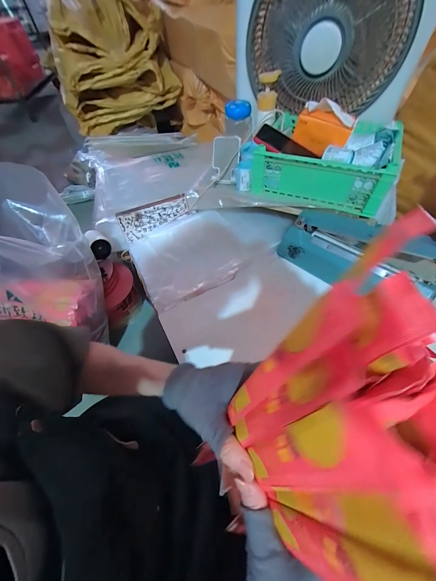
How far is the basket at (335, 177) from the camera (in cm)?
56.4
